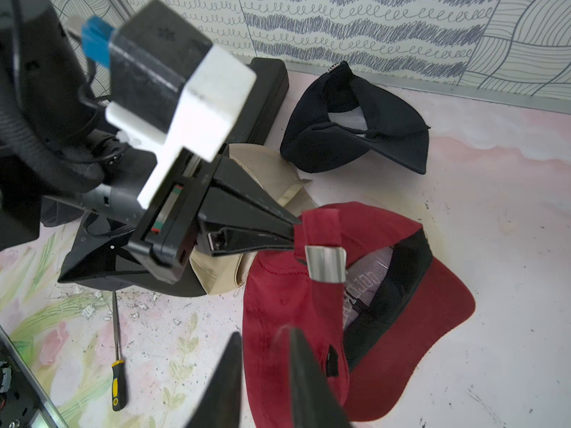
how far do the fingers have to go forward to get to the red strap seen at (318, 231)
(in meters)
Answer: 0.039 m
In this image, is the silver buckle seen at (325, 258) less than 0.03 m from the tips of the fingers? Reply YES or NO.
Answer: NO
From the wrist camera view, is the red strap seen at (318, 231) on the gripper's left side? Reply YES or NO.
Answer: NO
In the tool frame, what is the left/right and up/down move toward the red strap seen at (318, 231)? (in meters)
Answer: right by 0.026 m, up by 0.024 m
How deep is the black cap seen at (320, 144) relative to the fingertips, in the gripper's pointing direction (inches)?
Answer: 10.1 in
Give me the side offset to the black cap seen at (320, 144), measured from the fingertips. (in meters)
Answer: right by 0.073 m
